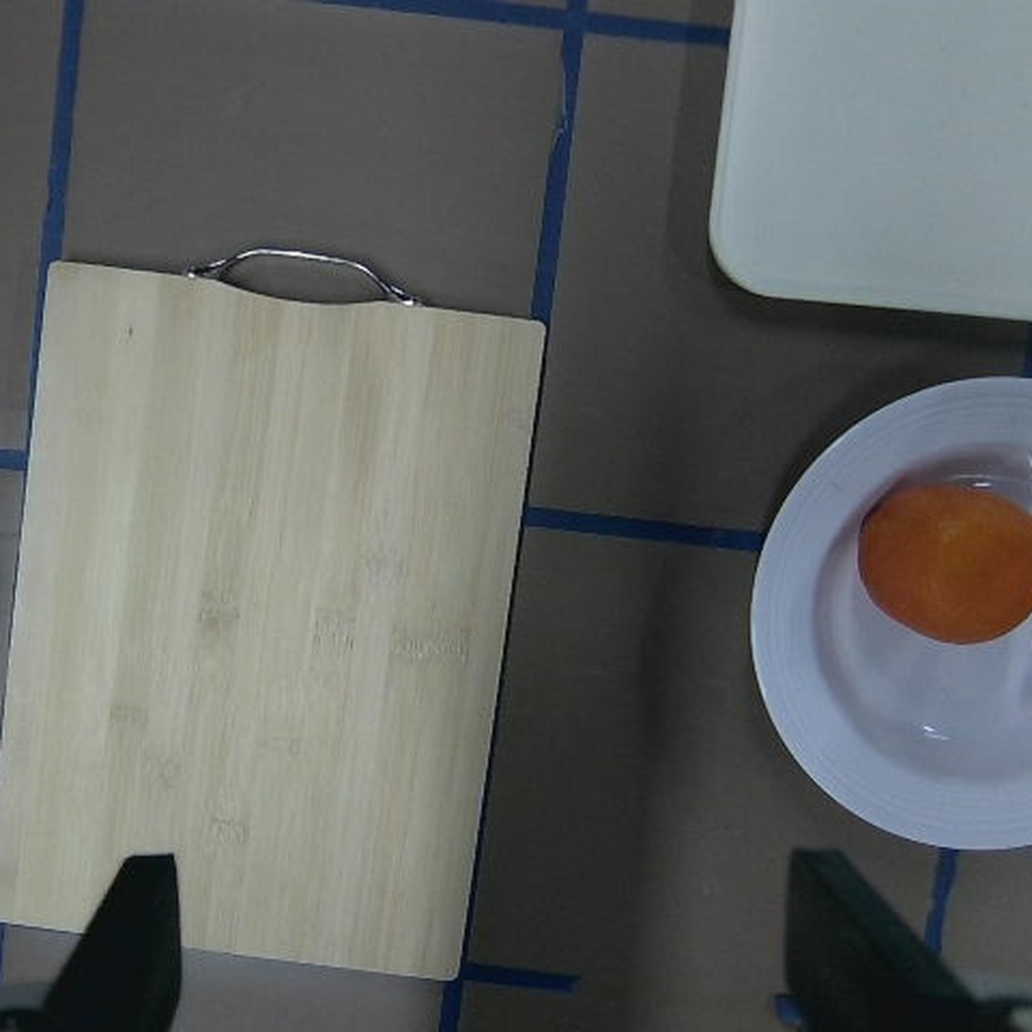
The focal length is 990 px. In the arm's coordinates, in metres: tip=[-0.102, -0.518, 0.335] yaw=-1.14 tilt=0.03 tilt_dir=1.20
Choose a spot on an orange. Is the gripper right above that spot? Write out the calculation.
Orange: at (953, 557)
Spot straight below the gripper: (438, 581)
Error right in the image ~ 0.220 m
Error up in the image ~ 0.016 m
Image right, in the arm's axes = (cos(yaw), sin(yaw)) = (cos(-1.14), sin(-1.14)) = (0.418, -0.909)
Image up, in the arm's axes = (-sin(yaw), cos(yaw)) = (0.909, 0.418)
Move = error right * image right + error up * image up = 0.220 * (0.418, -0.909) + 0.016 * (0.909, 0.418) = (0.107, -0.193) m
Target = tip + move = (-0.102, -0.518) + (0.107, -0.193) = (0.005, -0.711) m
Length of the move = sqrt(0.107**2 + (-0.193)**2) = 0.221 m
Lined up (within 0.02 m)? 0.221 >= 0.02, so no
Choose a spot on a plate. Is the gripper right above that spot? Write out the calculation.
Plate: at (947, 742)
Spot straight below the gripper: (438, 581)
Error right in the image ~ 0.250 m
Error up in the image ~ -0.083 m
Image right, in the arm's axes = (cos(yaw), sin(yaw)) = (cos(-1.14), sin(-1.14)) = (0.418, -0.909)
Image up, in the arm's axes = (-sin(yaw), cos(yaw)) = (0.909, 0.418)
Move = error right * image right + error up * image up = 0.250 * (0.418, -0.909) + (-0.083) * (0.909, 0.418) = (0.029, -0.262) m
Target = tip + move = (-0.102, -0.518) + (0.029, -0.262) = (-0.073, -0.780) m
Length of the move = sqrt(0.029**2 + (-0.262)**2) = 0.264 m
Lined up (within 0.02 m)? 0.264 >= 0.02, so no
